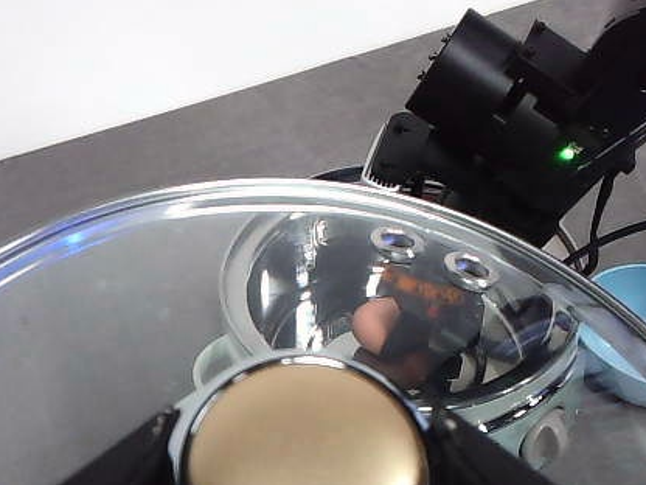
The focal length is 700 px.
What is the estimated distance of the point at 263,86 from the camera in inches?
37.27

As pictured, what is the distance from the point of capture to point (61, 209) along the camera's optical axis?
30.14 inches

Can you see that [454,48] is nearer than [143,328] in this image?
No

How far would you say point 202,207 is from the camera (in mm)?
190

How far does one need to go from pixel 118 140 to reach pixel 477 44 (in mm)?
616

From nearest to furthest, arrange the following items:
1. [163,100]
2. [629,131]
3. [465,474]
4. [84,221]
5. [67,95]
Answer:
[465,474] → [84,221] → [629,131] → [67,95] → [163,100]

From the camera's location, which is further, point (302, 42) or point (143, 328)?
point (302, 42)

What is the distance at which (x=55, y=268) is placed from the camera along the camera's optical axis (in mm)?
177

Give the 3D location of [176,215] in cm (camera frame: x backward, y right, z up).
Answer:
(-18.8, -3.9, 0.7)

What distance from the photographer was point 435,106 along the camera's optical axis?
35.5 centimetres

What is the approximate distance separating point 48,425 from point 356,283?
0.288 ft

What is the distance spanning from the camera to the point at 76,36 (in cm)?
79.9

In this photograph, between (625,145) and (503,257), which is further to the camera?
(625,145)

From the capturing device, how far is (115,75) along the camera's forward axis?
0.846 meters

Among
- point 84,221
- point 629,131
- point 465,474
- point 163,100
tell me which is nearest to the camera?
point 465,474

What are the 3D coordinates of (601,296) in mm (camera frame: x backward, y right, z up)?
(-181, 70, -14)

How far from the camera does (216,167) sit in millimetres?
811

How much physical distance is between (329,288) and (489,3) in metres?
0.989

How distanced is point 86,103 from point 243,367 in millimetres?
802

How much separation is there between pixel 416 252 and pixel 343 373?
0.086m

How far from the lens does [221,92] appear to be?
0.930 meters

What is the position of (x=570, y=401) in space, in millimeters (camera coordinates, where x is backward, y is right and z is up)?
(-180, 63, -41)
